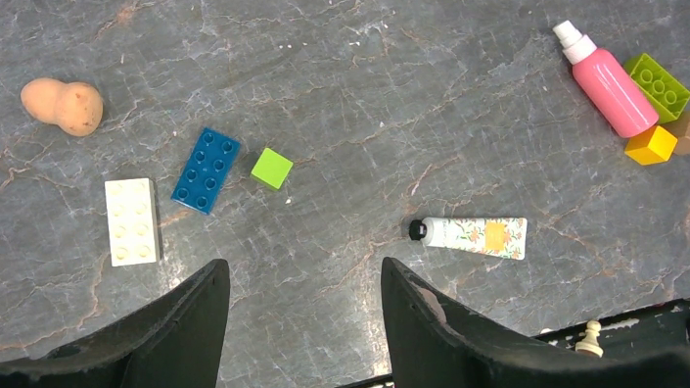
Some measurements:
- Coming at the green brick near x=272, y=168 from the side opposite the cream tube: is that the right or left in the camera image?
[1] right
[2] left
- 2
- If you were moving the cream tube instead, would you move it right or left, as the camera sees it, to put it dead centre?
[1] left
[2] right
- 1
